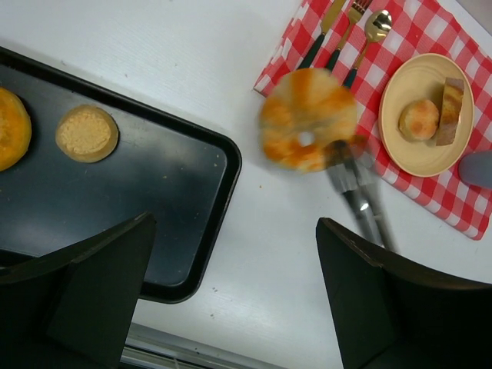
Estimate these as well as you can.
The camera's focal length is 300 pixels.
How much is the width of the small bun at column 419, row 118 in centimetres?
5.8 cm
Which one is more distant from the lens: the red-and-white checked cloth at column 424, row 28 or the tray at column 171, row 168?
The red-and-white checked cloth
